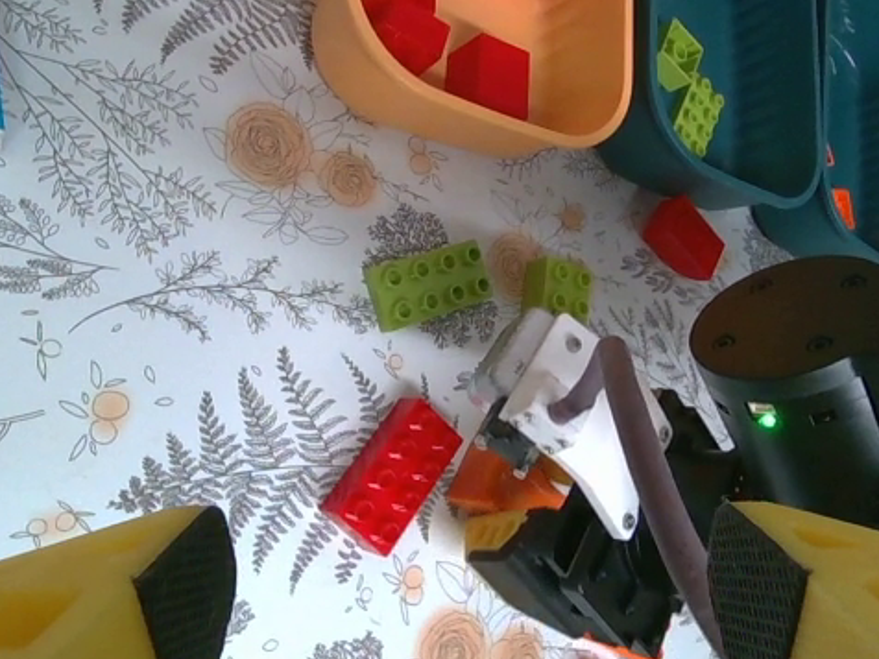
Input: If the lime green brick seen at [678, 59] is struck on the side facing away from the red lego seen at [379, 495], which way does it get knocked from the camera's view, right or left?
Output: left
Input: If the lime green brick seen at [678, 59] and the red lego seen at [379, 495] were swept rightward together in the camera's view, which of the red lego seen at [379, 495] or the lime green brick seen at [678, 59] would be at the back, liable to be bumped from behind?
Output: the red lego
